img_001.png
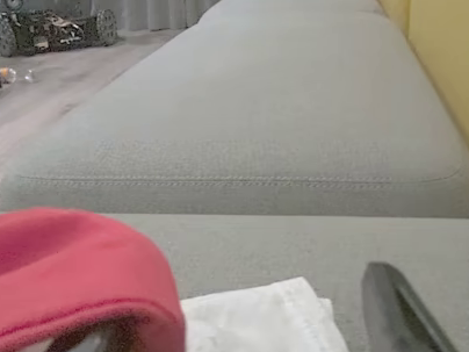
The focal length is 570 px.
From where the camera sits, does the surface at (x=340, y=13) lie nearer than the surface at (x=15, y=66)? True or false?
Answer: True
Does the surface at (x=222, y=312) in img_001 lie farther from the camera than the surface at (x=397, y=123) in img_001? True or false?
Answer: False
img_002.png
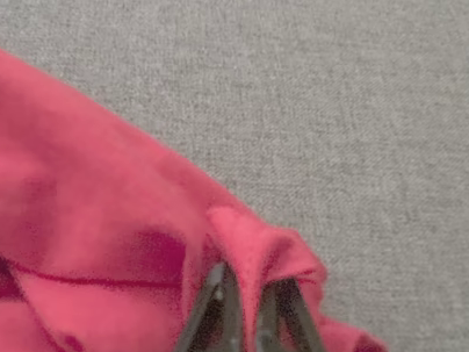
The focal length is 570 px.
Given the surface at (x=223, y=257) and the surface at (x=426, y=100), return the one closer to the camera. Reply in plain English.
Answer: The surface at (x=223, y=257), I think.
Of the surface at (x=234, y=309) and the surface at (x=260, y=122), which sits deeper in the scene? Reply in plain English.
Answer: The surface at (x=260, y=122) is farther.
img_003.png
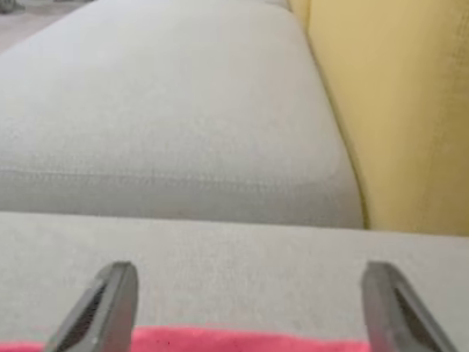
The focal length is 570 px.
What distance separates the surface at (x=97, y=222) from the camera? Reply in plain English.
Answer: Close to 42.3 cm.
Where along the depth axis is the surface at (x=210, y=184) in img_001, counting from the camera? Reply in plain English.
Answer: Roughly 60.9 cm.
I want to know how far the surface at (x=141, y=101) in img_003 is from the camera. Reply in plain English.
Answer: About 70.0 cm.
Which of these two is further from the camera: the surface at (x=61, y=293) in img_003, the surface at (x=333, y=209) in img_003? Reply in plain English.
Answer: The surface at (x=333, y=209) in img_003, by depth.
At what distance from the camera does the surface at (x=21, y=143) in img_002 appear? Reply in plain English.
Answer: Roughly 11.3 cm from the viewpoint.
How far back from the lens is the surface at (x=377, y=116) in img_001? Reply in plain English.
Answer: Roughly 70.0 cm.
